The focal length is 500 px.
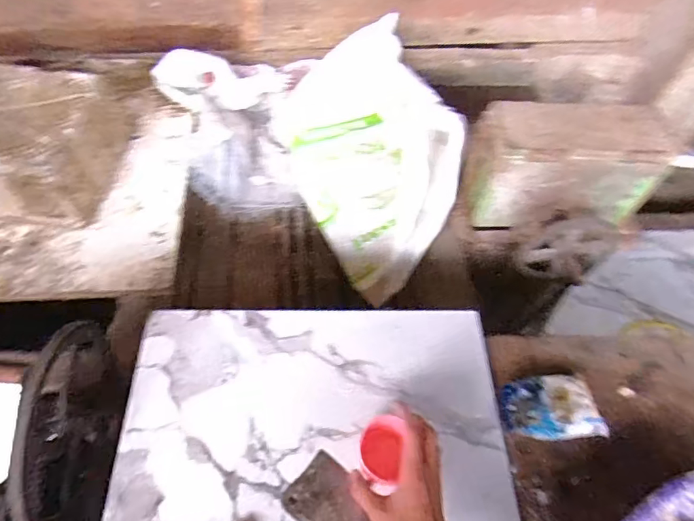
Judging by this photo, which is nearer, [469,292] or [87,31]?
[469,292]

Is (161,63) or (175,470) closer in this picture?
(175,470)

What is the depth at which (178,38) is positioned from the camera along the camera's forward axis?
144.8cm

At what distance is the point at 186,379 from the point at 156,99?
96.7cm

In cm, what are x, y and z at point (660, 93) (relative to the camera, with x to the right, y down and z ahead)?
(104.6, -55.8, 166.7)

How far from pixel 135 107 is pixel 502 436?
1230mm

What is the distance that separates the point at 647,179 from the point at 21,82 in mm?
1359

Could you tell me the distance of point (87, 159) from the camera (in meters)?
1.097

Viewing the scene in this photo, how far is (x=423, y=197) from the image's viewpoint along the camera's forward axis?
3.470 feet

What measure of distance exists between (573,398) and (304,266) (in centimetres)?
75.9

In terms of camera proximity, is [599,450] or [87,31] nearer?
[599,450]

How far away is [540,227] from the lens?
41.86 inches

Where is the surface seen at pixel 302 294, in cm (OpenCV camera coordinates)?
(-11.4, 8.5, 126.8)

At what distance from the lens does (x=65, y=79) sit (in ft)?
3.603

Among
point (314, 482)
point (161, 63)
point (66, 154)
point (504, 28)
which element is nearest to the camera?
point (314, 482)

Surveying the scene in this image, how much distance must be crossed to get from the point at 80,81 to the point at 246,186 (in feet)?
1.530

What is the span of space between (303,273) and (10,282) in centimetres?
63.8

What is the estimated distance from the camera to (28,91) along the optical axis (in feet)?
3.551

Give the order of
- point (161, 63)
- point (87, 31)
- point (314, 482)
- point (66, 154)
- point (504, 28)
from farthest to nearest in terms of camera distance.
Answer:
point (504, 28), point (87, 31), point (161, 63), point (66, 154), point (314, 482)

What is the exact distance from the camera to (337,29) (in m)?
1.542

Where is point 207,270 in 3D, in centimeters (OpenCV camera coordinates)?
(-34.6, 2.5, 122.6)

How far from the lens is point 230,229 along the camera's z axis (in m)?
1.263

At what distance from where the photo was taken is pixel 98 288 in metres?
1.014
